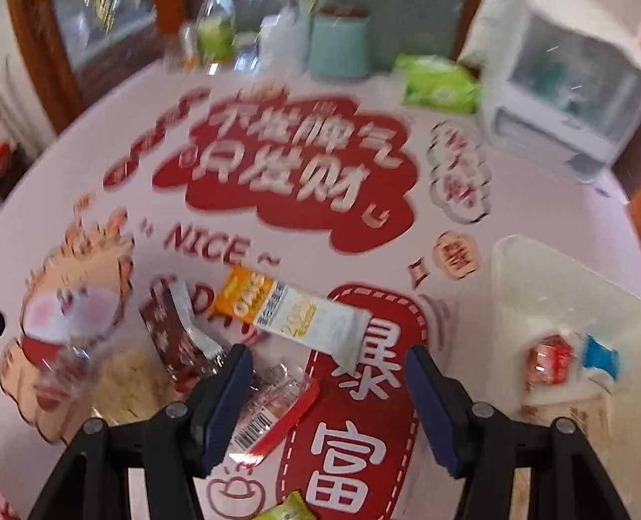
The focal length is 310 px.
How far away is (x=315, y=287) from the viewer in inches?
9.96

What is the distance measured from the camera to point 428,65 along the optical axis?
38.8cm

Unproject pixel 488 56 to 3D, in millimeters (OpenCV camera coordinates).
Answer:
(261, -326, 345)

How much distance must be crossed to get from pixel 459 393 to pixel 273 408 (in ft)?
0.509

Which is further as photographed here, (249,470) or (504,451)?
(249,470)

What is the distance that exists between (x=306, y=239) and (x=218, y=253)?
0.271 ft

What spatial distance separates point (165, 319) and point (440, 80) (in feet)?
1.579

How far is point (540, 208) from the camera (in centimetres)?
32.2

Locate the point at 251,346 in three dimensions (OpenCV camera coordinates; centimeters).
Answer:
(-5.3, 6.7, 22.5)

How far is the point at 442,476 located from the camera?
6.63 inches

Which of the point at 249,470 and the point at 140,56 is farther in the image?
the point at 140,56

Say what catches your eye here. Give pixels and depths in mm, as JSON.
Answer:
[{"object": "bench", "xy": [327, 247], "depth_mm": 275}]

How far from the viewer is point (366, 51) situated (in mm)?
427

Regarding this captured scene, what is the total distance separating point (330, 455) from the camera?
0.182 meters

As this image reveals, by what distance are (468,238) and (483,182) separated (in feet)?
0.350

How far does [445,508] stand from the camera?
0.151m

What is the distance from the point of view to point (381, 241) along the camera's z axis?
0.281 m

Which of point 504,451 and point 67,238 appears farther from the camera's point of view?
point 67,238
